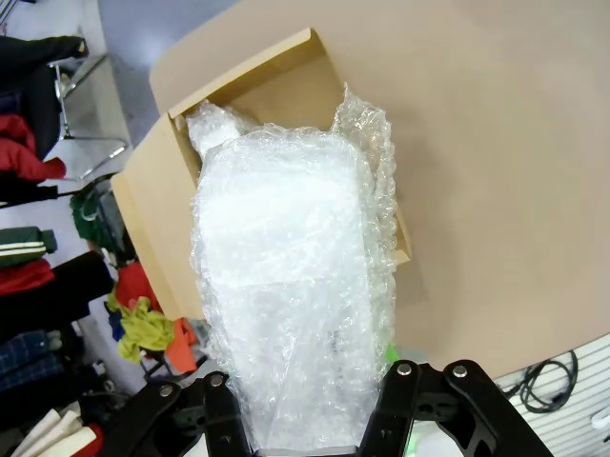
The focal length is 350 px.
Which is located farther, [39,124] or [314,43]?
[39,124]

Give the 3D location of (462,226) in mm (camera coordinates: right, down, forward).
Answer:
(182, -9, 377)

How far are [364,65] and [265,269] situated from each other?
0.350 m

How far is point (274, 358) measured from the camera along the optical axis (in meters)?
0.097

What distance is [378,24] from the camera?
34.8 centimetres

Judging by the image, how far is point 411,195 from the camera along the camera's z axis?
0.386 m

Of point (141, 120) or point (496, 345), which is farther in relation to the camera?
point (141, 120)

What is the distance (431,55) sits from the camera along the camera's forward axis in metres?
0.342

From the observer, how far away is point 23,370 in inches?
30.62

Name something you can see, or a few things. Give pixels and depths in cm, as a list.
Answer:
- wrapped clock (287, 268): 9.2 cm

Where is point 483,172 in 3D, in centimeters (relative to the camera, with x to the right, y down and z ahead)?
(20.2, -6.9, 35.6)

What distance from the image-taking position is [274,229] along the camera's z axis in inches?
3.59

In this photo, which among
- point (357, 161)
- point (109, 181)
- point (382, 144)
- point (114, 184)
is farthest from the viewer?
point (109, 181)

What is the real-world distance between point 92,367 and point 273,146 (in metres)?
2.524

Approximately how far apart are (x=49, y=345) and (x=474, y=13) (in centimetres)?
137.0

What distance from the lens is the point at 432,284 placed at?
402mm

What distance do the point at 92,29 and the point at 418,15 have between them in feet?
6.545

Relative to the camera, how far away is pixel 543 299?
36.5 centimetres
